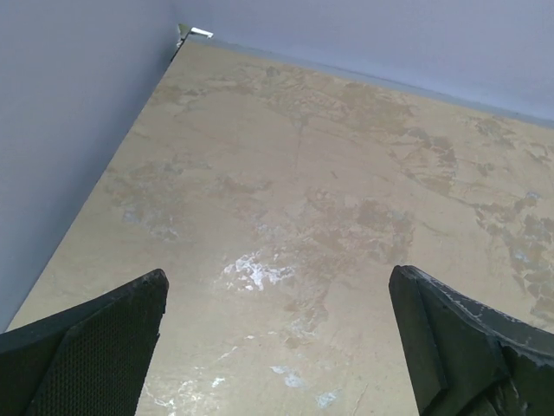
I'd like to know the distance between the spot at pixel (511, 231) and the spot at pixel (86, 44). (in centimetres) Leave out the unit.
56.1

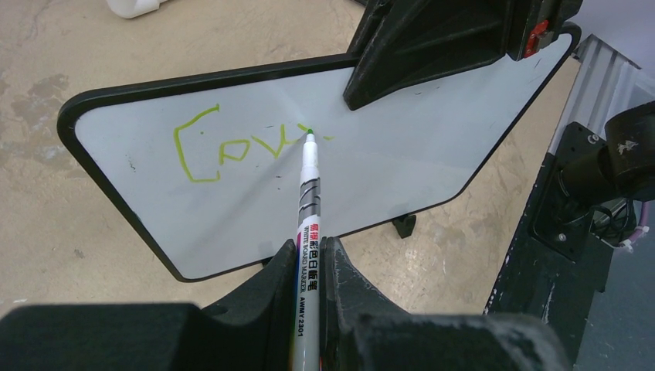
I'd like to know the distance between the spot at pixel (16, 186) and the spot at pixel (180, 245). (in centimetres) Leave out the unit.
20.3

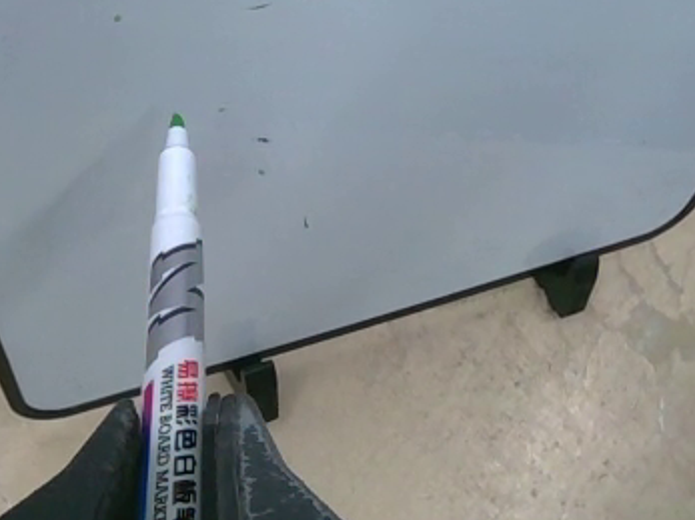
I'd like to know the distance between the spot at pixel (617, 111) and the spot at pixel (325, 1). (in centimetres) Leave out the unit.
13.3

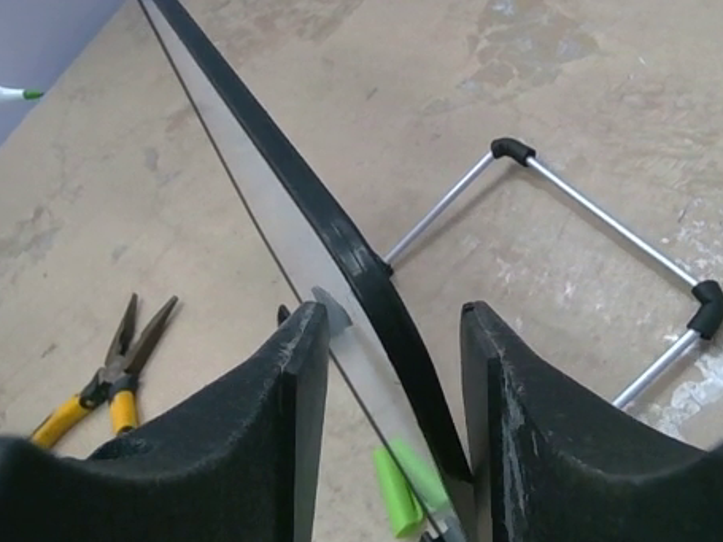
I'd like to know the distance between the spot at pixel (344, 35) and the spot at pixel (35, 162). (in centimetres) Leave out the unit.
36.7

